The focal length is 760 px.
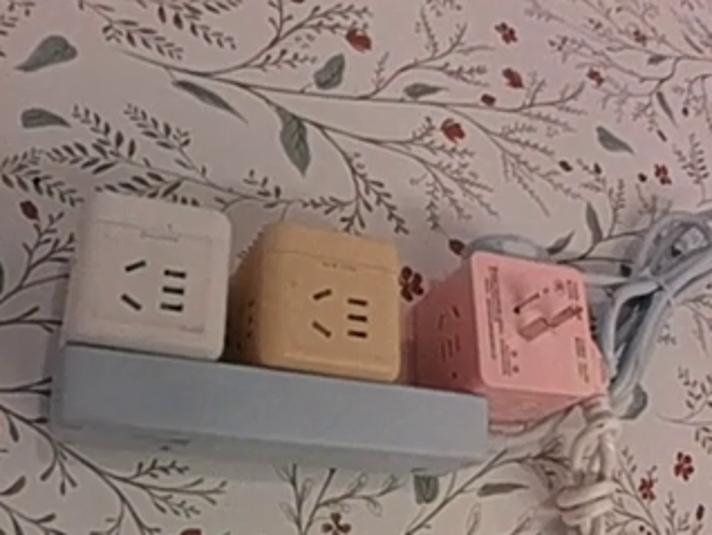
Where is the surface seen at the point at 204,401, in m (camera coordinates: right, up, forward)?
(-0.052, -0.046, 0.256)

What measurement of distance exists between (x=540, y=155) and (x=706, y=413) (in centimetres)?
18.6

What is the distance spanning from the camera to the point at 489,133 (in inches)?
17.34

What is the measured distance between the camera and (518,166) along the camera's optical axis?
440 millimetres

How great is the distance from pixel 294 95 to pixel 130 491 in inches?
8.57

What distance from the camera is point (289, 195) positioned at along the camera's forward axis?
1.198ft

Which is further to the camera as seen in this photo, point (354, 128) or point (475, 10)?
point (475, 10)

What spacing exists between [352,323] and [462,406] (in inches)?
2.30

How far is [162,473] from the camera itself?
28.8cm

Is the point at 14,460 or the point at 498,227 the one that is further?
the point at 498,227

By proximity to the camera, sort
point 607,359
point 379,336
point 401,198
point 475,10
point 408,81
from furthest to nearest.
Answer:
point 475,10
point 408,81
point 401,198
point 607,359
point 379,336

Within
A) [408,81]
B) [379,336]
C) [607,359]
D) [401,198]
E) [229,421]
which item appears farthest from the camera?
[408,81]

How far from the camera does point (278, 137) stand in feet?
1.236

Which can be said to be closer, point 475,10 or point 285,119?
point 285,119

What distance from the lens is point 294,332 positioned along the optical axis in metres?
0.274

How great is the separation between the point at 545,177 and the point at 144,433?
0.290 meters

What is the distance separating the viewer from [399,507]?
325 millimetres

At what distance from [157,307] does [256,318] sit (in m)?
0.039

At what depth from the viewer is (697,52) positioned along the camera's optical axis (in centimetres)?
59.5

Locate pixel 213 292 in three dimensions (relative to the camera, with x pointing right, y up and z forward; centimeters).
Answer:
(-5.0, -0.9, 26.7)

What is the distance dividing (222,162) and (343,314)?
0.116m

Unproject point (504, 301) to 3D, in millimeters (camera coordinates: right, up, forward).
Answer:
(63, -13, 317)

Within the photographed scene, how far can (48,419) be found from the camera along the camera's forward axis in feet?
0.912
